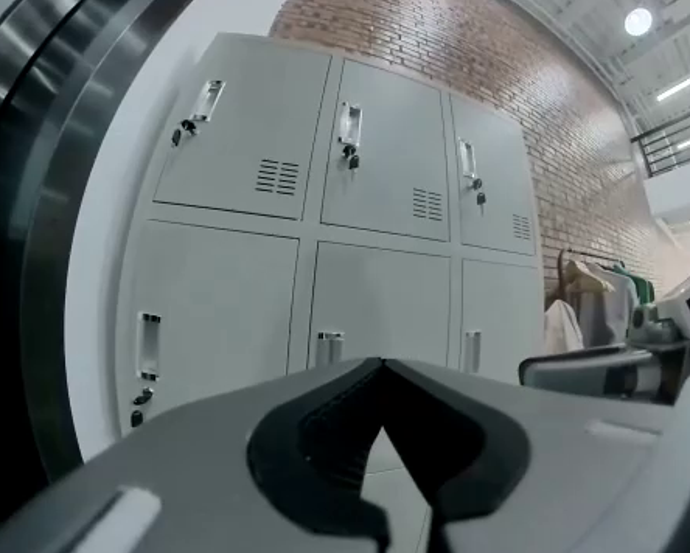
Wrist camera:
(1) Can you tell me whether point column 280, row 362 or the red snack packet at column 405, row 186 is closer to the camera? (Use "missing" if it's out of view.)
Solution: missing
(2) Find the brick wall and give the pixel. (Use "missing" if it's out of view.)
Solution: column 488, row 59
